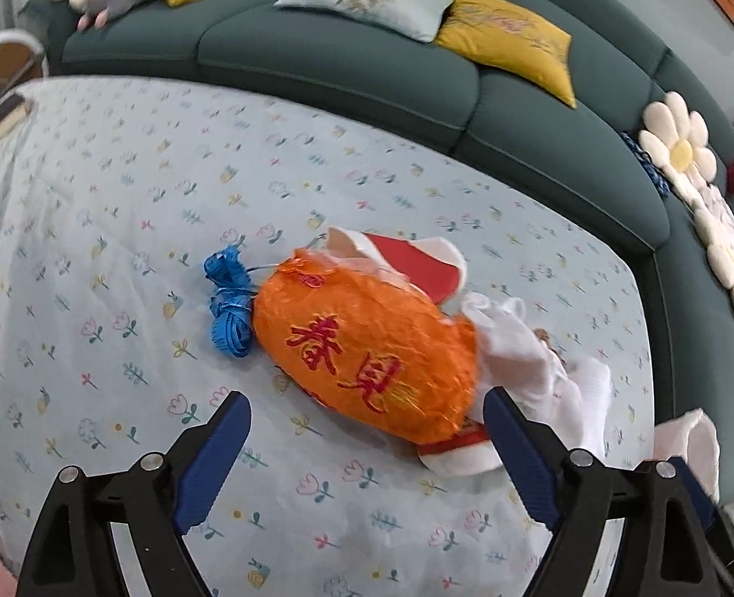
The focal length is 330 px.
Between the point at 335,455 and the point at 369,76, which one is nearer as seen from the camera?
the point at 335,455

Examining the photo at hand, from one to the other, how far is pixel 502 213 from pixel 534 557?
0.342 m

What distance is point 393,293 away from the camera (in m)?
0.163

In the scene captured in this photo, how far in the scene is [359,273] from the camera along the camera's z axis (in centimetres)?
17.5

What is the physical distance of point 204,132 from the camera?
294 millimetres

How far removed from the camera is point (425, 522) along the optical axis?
0.607 ft

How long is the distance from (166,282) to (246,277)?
0.067 meters

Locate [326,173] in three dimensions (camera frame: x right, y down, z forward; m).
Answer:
(-0.039, -0.120, 0.303)

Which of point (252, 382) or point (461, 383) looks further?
point (252, 382)

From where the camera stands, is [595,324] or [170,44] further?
[170,44]

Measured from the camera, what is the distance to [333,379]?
17.5 centimetres

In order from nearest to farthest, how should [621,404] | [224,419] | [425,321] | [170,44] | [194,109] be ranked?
[224,419]
[425,321]
[621,404]
[194,109]
[170,44]

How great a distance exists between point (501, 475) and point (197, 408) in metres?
0.221

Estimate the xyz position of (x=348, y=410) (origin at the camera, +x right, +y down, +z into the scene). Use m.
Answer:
(-0.010, 0.062, 0.178)

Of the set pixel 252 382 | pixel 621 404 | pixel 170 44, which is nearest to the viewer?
pixel 252 382

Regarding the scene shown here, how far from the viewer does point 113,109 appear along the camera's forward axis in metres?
0.284

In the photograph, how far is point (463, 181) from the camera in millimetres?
348

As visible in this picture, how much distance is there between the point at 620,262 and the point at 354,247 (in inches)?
16.36

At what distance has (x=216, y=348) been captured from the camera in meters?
0.207

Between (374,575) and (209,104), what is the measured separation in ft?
1.579

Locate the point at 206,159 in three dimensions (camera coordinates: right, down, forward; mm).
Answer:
(-156, -136, 278)

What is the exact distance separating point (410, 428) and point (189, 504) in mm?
130

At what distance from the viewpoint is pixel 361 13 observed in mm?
602
